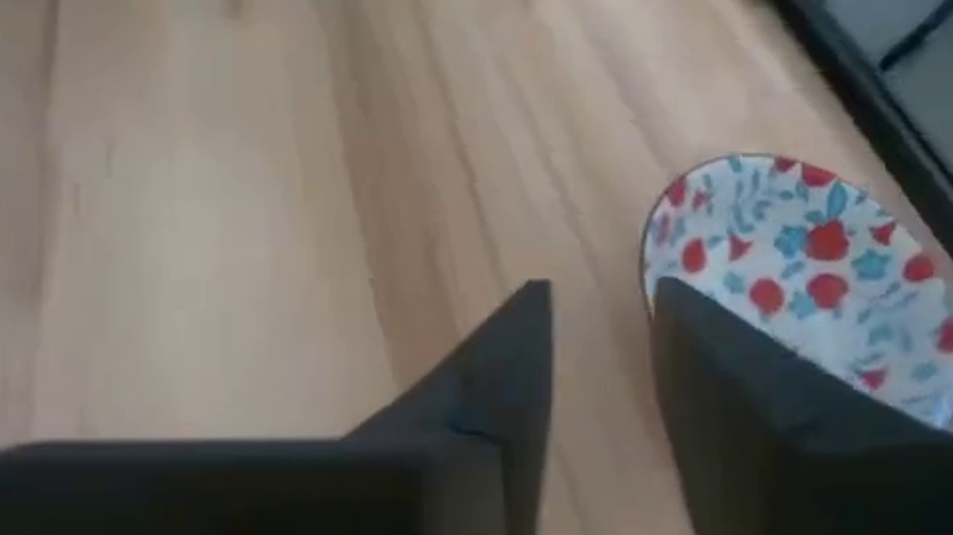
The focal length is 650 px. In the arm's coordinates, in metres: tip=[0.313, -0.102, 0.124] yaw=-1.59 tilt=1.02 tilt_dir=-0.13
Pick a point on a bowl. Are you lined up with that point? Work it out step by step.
Bowl: pixel (810, 271)
Spot straight below the gripper: (499, 495)
Offset right in the picture ≈ 0.125 m
Offset up in the picture ≈ 0.090 m
Picture right, in the arm's axes = (cos(yaw), sin(yaw)) = (cos(-1.59), sin(-1.59)) = (-0.019, -1.000)
Picture up, in the arm's axes = (-sin(yaw), cos(yaw)) = (1.000, -0.019)
Move = offset right × picture right + offset up × picture up = 0.125 × (-0.019, -1.000) + 0.090 × (1.000, -0.019) = (0.088, -0.127) m
New position = tip + move = (0.313, -0.102) + (0.088, -0.127) = (0.401, -0.229) m
Distance to move = √(0.088² + (-0.127)²) = 0.155 m
Lined up (within 0.02 m)? 0.155 ≥ 0.02, so no
